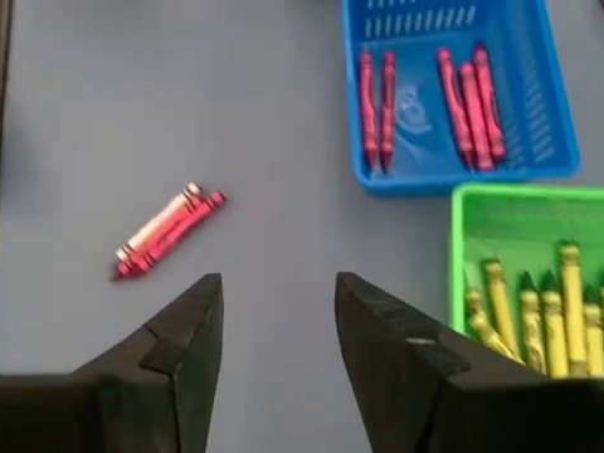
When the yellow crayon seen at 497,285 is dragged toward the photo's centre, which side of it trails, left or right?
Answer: right
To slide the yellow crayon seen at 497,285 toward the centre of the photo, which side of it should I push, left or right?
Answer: right
